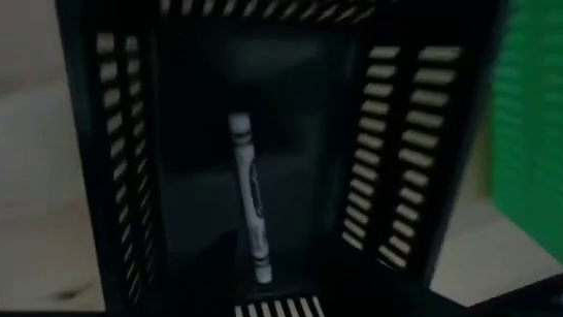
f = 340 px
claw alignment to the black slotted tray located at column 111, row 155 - Left 1.9 inches, up 1.3 inches.
